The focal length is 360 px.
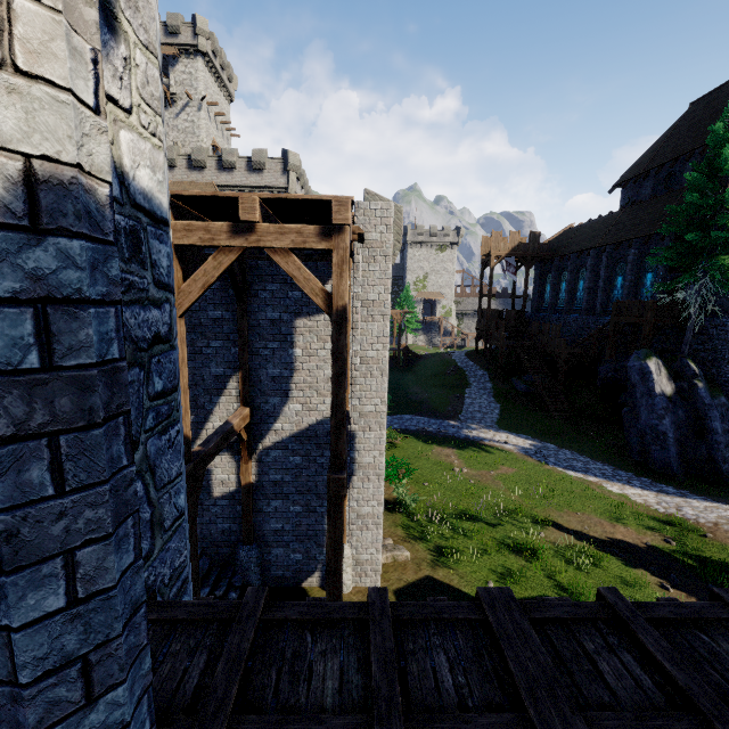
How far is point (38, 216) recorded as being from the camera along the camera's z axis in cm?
127

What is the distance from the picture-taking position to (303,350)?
9656 mm

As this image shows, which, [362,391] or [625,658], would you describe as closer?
[625,658]

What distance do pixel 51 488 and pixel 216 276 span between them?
15.7 feet

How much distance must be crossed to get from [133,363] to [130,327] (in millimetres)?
269

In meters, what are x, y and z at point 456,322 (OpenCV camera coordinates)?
(18.57, -8.42, 73.81)

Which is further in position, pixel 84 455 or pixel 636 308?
pixel 636 308

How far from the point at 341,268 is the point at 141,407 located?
3581 millimetres

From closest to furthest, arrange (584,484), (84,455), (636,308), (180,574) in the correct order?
(84,455) → (180,574) → (584,484) → (636,308)

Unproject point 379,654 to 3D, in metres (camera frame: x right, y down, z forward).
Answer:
(0.11, 1.99, 2.50)

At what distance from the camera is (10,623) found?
137 centimetres

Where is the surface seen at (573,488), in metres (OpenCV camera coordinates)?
(10.07, 5.95, 17.56)

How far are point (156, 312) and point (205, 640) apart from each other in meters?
2.52

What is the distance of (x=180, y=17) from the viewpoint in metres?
39.6

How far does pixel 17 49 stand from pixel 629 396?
90.8 feet

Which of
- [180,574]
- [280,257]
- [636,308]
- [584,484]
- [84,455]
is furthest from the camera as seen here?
[636,308]

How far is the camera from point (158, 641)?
8.64ft

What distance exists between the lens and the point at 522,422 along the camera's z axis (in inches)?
1061

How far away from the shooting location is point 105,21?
2316 millimetres

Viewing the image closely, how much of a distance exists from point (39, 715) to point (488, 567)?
498 inches

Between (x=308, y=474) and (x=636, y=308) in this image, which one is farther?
(x=636, y=308)

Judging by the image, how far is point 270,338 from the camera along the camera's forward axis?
9.59m

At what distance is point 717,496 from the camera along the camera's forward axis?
17.0 m
